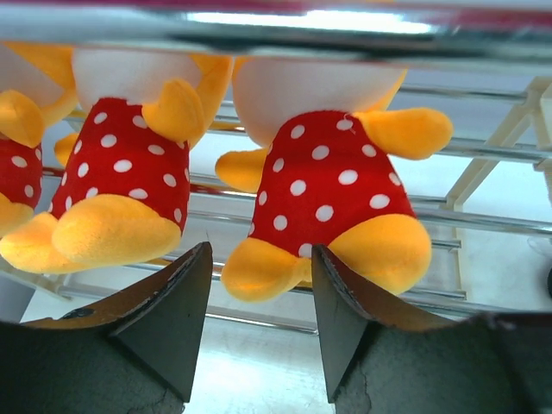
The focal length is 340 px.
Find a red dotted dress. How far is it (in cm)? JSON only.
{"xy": [329, 180], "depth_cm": 15.8}
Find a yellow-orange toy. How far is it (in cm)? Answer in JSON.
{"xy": [37, 82], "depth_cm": 20.6}
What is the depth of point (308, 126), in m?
0.173
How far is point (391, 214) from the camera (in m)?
0.146
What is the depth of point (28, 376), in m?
0.044
